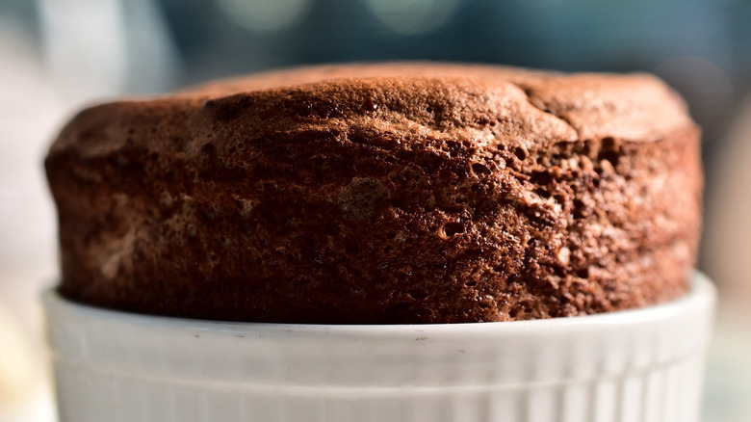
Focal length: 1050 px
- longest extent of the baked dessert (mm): 85
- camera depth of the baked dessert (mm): 134
